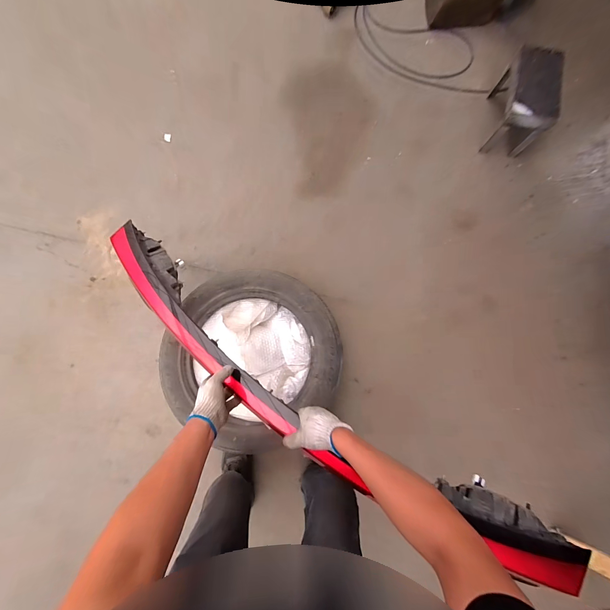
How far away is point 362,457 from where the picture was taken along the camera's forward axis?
0.465 meters

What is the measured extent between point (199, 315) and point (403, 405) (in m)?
1.143

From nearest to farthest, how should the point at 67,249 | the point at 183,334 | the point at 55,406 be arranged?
the point at 183,334, the point at 55,406, the point at 67,249

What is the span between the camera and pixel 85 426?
105.8 cm

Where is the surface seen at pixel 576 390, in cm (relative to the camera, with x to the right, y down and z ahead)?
(114.5, 36.2, 116.4)

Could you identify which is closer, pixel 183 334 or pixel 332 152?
pixel 183 334

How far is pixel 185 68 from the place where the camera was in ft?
4.377

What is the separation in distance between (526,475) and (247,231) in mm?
1682

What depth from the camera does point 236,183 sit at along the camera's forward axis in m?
1.259

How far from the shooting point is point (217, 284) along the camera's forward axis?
3.060 feet

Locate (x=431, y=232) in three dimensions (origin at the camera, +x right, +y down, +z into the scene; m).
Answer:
(0.619, -0.353, 1.351)

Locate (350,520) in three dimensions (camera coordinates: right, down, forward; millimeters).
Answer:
(96, 450, 576)

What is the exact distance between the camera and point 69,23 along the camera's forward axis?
1.243 metres

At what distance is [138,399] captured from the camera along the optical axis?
43.06 inches

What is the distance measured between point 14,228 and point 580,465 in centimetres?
265.4

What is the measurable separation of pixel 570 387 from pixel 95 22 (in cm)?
265.0

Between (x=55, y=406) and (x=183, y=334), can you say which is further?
(x=55, y=406)

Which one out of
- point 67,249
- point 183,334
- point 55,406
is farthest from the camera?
point 67,249

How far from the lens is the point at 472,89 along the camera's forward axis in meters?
1.330

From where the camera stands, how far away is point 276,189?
124.4 centimetres

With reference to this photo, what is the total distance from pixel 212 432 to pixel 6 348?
4.102 feet

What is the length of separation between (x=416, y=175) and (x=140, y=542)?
1.502m

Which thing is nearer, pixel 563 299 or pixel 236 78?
pixel 563 299
